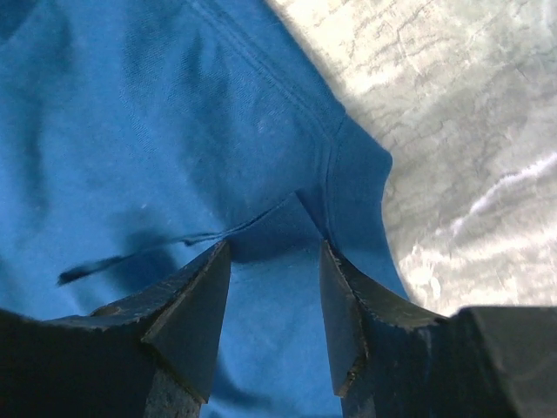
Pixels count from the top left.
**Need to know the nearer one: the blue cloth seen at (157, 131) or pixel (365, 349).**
The closer one is pixel (365, 349).

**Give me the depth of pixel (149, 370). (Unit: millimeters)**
Its depth is about 64 millimeters.

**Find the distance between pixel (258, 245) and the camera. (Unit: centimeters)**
Around 16.0 centimeters.

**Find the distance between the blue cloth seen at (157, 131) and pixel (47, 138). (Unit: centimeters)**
I'd say 6.9 centimeters.

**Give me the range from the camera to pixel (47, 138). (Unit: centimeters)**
Around 16.9 centimeters.

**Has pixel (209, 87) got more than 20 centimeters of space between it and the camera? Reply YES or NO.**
NO

